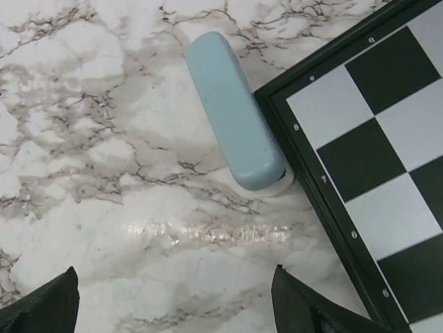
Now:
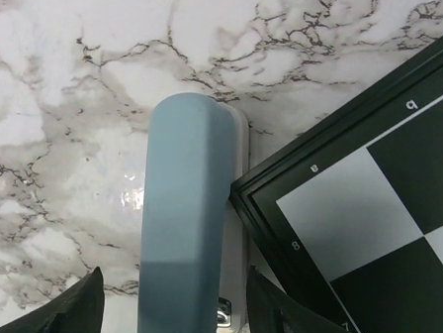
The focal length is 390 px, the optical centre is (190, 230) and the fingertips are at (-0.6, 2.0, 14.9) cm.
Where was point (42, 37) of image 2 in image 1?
[133, 4]
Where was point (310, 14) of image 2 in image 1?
out of view
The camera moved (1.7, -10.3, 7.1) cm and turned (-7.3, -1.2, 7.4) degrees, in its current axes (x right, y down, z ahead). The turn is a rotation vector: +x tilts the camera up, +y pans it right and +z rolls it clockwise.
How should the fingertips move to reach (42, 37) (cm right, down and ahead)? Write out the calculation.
Match in image 1: (133, 4)
Lens distortion: small
Without the rotation = (133, 4) rotated by (7.3, 1.2, -7.4) degrees = (102, -57)
Disparity in y = -57 - 37 = -94 px
Pixels from centre = -57 - 230 = -287 px
Depth = (focal length * move down - pixels from centre * move ahead) / disparity = (390 * (-10.3) - (-287) * 7.1) / (-94) = (-4017 - (-2037.7)) / (-94) = -1979.3 / (-94) = 21.1 cm
Right of the camera ~ -8.1 cm
Down from the camera ~ -10.6 cm
Offset = (right, down, depth) - fingertips = (-8.1, -10.6, 21.1) - (-0.6, 2.0, 14.9) = (-7.5, -12.6, 6.2) cm
Between the fingers? no
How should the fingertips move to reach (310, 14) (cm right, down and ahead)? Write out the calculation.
Match in image 1: out of view, so can't triangulate
Estimated depth ~ 15.0 cm
Right of the camera = (x - centre x) * depth / focal length = (310 - 190) * 15.0 / 390 = 4.6 cm
Down from the camera = (y - centre y) * depth / focal length = (14 - 230) * 15.0 / 390 = -8.3 cm
Offset = (right, down, depth) - fingertips = (4.6, -8.3, 15.0) - (-0.6, 2.0, 14.9) = (5.2, -10.3, 0.1) cm
Between the fingers? no
